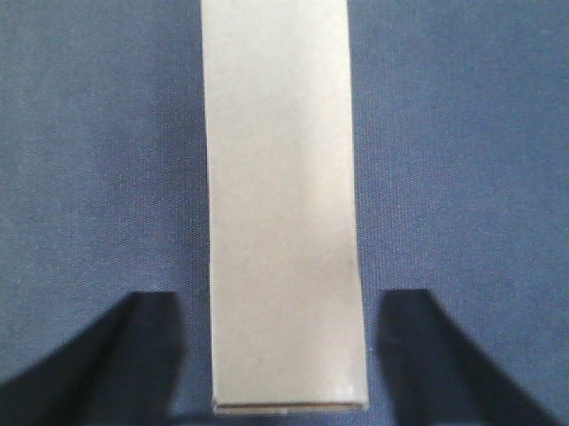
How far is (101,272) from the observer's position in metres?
0.30

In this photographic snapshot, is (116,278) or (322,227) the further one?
(116,278)

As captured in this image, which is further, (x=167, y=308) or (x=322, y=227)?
(x=322, y=227)

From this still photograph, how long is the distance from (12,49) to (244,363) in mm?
298

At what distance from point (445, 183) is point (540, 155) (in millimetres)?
69

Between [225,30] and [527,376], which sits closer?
[225,30]

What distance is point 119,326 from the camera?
0.298ft

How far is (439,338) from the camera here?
8.7 centimetres

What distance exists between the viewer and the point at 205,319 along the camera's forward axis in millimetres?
294

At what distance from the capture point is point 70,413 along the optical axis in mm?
67

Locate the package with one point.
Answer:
[283,204]

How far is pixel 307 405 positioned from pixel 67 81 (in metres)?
0.28

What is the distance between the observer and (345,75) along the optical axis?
13.5 cm

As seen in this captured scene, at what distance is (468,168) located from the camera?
0.31 metres

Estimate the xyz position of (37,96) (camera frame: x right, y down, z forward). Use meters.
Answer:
(-0.167, -0.069, 0.307)

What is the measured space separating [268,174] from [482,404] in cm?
8.0

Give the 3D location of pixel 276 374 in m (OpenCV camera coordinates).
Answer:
(0.000, 0.049, 0.121)

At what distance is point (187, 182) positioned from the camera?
0.30 meters
